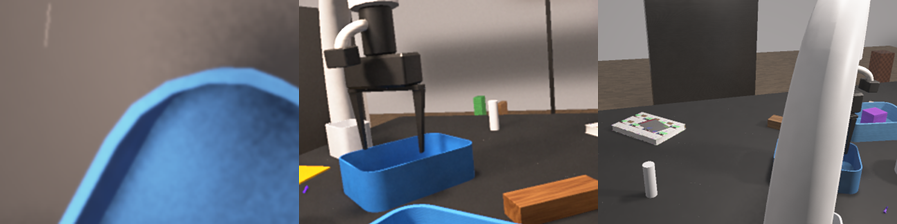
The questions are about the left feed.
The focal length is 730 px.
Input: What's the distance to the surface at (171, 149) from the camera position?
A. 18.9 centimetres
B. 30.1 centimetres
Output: A.
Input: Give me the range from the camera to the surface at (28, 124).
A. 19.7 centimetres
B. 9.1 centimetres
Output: A.
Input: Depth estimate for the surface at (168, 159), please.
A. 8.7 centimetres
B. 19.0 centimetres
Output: B.
